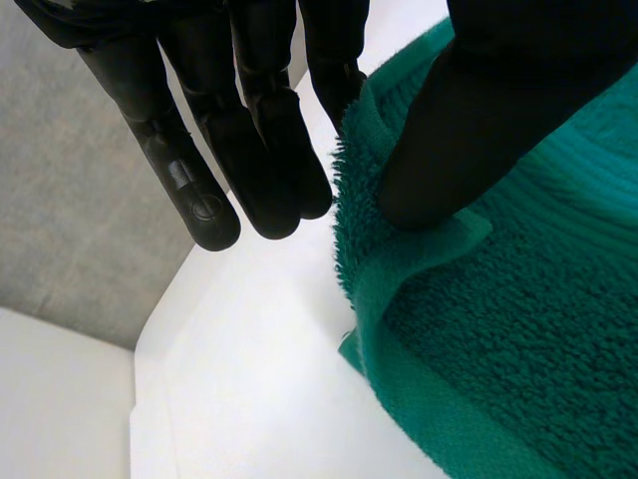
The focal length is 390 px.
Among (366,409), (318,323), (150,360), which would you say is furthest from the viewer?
(150,360)

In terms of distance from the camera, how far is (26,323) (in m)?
0.518

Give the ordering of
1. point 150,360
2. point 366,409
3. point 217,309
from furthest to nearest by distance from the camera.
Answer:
point 150,360, point 217,309, point 366,409

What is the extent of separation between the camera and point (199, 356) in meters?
0.399

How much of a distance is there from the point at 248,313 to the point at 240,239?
133mm

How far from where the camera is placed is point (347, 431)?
0.693ft

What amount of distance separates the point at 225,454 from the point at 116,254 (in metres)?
0.397

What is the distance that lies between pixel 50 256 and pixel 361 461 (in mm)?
530

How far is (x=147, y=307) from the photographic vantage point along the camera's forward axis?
613 mm

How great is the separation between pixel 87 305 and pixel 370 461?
0.533 meters

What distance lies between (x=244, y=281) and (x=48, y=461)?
0.243 m

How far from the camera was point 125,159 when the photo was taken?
1.781ft

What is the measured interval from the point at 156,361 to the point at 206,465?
9.36 inches

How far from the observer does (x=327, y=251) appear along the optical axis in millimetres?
315

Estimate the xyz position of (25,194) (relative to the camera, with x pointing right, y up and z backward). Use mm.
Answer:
(-384, 64, -505)

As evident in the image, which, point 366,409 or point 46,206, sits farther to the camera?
point 46,206

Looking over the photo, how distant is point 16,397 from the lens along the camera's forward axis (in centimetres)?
40.6

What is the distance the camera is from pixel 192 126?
0.567 metres

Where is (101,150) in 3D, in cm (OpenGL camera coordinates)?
(-29.7, 12.6, -52.8)

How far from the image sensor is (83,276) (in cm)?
56.2

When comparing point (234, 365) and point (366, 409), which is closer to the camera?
point (366, 409)

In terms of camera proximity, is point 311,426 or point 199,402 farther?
point 199,402

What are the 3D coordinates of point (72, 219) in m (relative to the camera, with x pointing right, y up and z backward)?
(-0.342, 0.033, -0.536)
